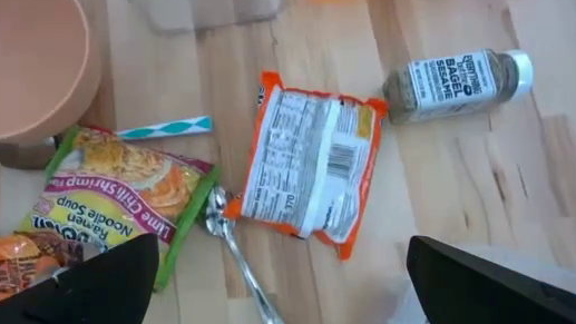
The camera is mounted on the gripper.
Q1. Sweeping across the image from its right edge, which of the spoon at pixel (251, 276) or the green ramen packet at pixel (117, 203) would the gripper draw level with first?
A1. the spoon

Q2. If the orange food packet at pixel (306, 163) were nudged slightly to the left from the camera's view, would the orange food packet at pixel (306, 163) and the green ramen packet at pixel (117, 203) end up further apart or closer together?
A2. closer together

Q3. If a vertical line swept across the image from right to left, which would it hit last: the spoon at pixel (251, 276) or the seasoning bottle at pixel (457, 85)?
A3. the spoon

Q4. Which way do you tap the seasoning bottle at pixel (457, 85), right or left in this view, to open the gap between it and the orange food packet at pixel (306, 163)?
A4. right

